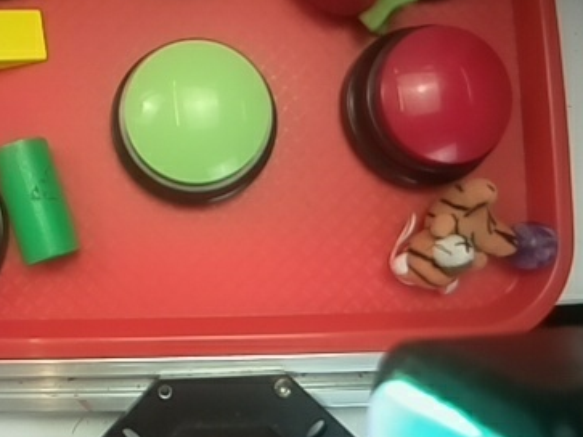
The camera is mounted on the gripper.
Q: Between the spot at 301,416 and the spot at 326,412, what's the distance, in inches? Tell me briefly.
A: Approximately 0.5 in.
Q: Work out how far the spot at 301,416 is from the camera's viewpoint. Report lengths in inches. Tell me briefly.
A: It's 10.2 in away.
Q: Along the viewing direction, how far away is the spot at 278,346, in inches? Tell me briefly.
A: 10.7 in or so.
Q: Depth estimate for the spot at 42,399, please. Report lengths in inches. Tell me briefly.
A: Somewhere near 9.9 in.
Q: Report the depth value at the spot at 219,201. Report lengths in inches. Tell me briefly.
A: I'd estimate 11.1 in.
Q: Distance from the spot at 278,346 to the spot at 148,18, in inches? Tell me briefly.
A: About 7.4 in, straight-line.
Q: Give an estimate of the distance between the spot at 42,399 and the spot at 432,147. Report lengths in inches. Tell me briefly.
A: The distance is about 9.3 in.
